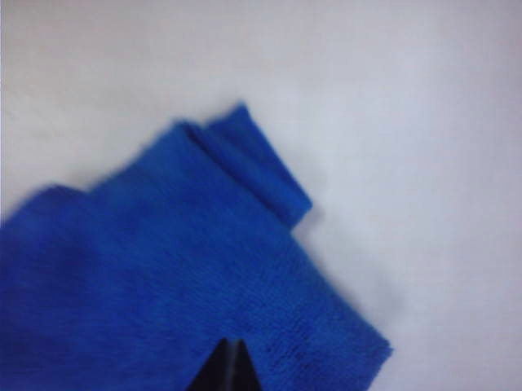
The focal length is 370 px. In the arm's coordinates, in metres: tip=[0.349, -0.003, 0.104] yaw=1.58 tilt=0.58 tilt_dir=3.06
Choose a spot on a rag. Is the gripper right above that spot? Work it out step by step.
Rag: at (163, 269)
Going straight down, the gripper lands at: (236, 300)
Offset right in the image ≈ -0.030 m
Offset up in the image ≈ 0.011 m
Image right, in the arm's axes = (cos(yaw), sin(yaw)) = (cos(1.58), sin(1.58)) = (-0.009, 1.000)
Image up, in the arm's axes = (-sin(yaw), cos(yaw)) = (-1.000, -0.009)
Move = offset right × image right + offset up × image up = -0.030 × (-0.009, 1.000) + 0.011 × (-1.000, -0.009) = (-0.011, -0.030) m
Goal = tip + move = (0.349, -0.003) + (-0.011, -0.030) = (0.338, -0.033) m
Length of the move = √((-0.011)² + (-0.030)²) = 0.032 m
Lined up (within 0.02 m)? 0.032 ≥ 0.02, so no
